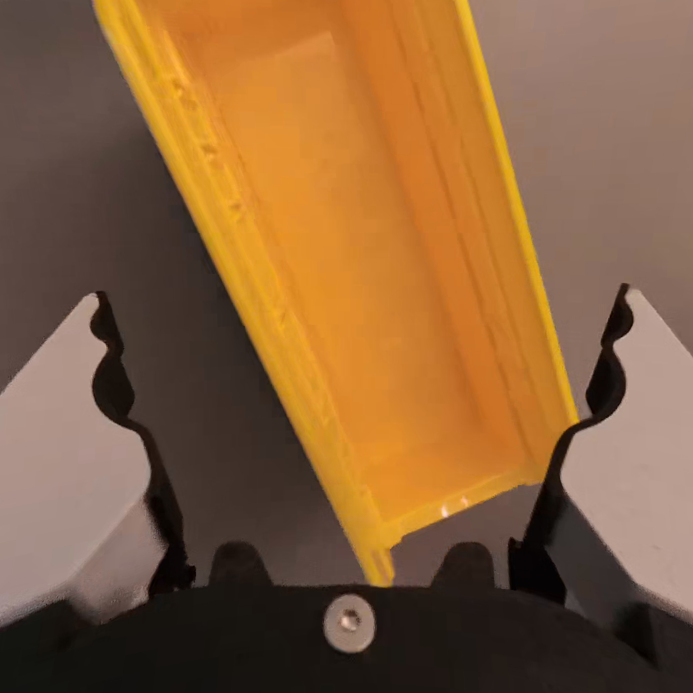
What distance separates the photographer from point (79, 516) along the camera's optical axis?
0.070 m

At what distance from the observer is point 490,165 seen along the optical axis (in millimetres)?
159

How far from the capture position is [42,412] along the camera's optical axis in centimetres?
8.6

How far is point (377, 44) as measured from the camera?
0.675 ft

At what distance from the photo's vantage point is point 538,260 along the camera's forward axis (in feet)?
1.149

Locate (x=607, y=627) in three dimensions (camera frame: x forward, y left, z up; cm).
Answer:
(6.3, -3.6, -3.7)

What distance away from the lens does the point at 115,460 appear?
0.253 ft

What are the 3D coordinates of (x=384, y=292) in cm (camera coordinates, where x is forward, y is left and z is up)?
(27.4, -2.5, 3.6)

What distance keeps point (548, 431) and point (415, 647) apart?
187 mm

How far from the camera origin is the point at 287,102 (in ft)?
0.770

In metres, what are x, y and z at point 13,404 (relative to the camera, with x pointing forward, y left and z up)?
(0.088, 0.062, -0.010)

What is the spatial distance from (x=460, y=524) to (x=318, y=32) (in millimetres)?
398

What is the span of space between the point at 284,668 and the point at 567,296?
37.4 cm

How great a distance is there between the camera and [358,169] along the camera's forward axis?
25.0cm

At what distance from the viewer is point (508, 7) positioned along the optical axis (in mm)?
289
